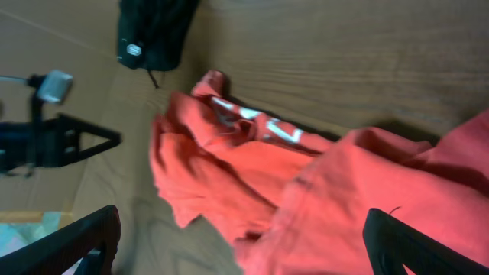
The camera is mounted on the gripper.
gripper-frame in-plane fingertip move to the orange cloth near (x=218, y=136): left 0.03 meters, down 0.06 meters
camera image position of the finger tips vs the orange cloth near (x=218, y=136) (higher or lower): lower
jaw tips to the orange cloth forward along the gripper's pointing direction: 0.21 meters
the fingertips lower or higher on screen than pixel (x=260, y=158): lower
